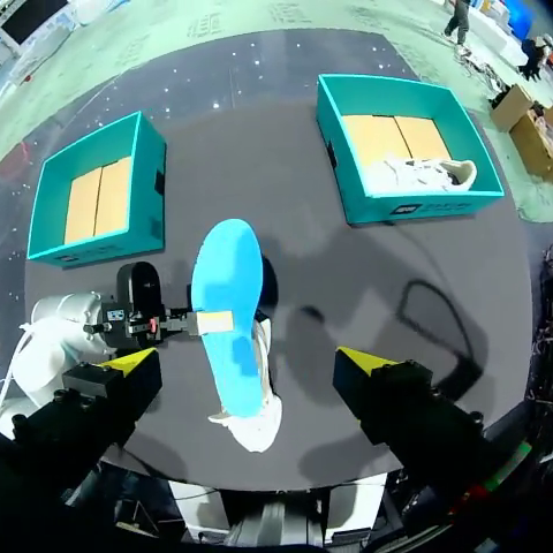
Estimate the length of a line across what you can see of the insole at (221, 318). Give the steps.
Physical size ≈ 6.5 cm
Endpoints: (196, 318), (254, 318)
Size in the image = 254 - 196 = 58 px
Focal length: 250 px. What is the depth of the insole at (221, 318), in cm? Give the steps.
Distance from the camera = focal length * physical size / size in the image = 250 * 6.5 / 58 = 28.0 cm
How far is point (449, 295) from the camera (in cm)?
40.2
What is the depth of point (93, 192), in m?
0.59
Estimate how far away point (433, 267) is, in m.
0.42
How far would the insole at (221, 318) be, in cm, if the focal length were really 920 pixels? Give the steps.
Distance from the camera = focal length * physical size / size in the image = 920 * 6.5 / 58 = 103.1 cm
